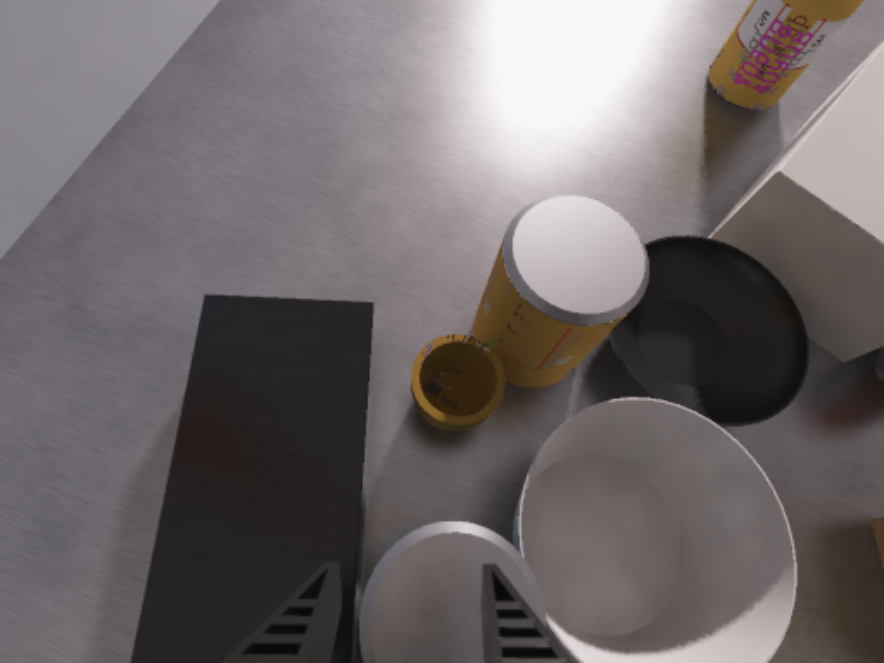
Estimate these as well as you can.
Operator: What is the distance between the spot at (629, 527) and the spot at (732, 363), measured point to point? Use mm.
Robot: 136
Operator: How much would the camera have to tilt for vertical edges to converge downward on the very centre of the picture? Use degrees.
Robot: 23
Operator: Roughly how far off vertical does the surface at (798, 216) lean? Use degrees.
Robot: 0
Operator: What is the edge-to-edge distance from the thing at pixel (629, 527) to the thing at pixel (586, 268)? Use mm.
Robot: 31
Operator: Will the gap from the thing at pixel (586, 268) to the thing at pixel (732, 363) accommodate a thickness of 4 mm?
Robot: yes
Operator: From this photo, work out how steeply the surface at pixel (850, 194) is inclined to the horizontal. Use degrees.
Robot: 0
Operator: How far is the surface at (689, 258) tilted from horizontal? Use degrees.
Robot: 46
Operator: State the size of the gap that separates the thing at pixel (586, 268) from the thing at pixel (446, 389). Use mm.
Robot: 4
